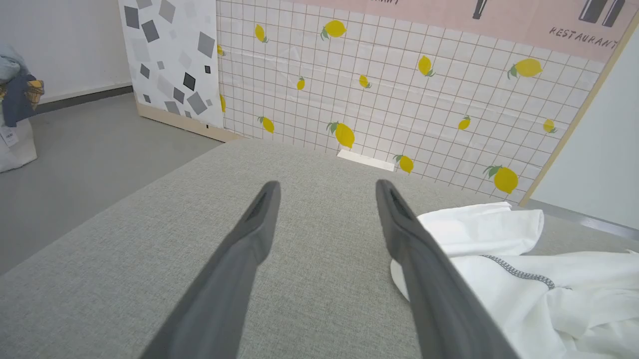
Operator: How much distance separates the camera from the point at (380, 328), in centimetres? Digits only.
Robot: 19.9
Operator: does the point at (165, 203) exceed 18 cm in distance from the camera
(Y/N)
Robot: Y
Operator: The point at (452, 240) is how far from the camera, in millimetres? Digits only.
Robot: 275
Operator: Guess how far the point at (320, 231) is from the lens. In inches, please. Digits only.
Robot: 11.2
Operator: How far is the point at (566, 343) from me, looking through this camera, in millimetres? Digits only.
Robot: 190
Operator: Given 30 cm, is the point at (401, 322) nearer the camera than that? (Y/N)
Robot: Y
